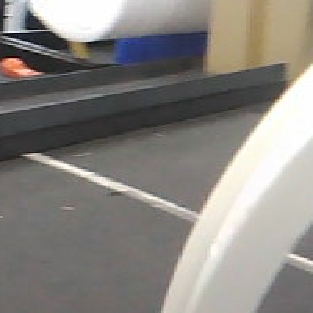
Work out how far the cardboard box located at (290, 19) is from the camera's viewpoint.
165.4 centimeters.
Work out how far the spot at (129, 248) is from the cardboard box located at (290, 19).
88.8 centimeters.
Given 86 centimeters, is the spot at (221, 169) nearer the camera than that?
No.
